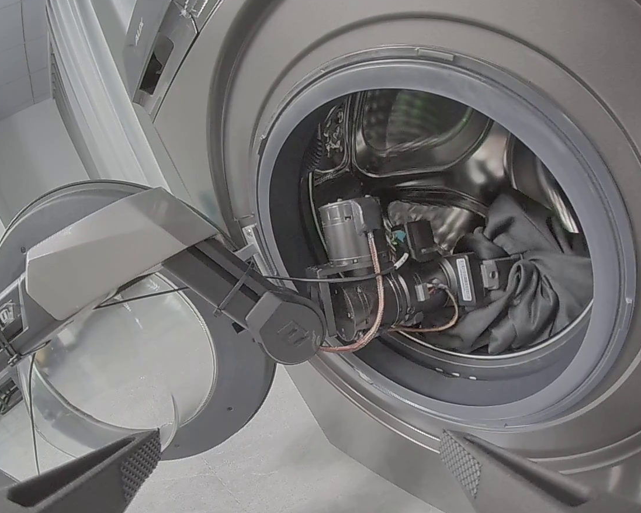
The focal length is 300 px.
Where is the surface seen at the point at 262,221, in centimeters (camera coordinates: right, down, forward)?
(-6.0, -3.8, 31.3)

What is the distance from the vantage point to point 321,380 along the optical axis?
0.437m

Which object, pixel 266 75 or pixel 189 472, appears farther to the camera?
pixel 189 472

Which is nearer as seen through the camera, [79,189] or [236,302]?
[236,302]

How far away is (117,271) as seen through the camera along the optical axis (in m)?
0.194

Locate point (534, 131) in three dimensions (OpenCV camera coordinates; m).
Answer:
(0.100, -0.059, 0.121)

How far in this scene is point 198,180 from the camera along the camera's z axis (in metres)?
0.376

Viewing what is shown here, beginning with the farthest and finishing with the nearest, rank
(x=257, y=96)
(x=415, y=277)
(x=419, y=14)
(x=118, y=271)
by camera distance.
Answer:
(x=415, y=277) > (x=257, y=96) > (x=118, y=271) > (x=419, y=14)

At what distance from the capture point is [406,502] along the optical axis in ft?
1.439

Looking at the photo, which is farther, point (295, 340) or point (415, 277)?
point (415, 277)

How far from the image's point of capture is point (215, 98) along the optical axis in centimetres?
26.2

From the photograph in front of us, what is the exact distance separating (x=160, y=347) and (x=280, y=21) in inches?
15.05

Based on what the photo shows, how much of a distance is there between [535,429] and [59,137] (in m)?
4.314

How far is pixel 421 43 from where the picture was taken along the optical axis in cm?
13.8

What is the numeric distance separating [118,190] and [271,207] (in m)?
0.194

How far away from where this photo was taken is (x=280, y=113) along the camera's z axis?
22.1 centimetres

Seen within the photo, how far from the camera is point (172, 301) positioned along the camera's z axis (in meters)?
0.342

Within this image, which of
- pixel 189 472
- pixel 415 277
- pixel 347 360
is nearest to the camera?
pixel 415 277

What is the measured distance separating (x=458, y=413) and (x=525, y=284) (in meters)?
0.141

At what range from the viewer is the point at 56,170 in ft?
8.834

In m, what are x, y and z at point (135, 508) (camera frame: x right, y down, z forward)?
(-0.498, 0.688, 0.569)

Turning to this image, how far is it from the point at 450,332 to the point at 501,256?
103 mm

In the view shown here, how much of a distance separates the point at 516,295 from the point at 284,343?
225mm
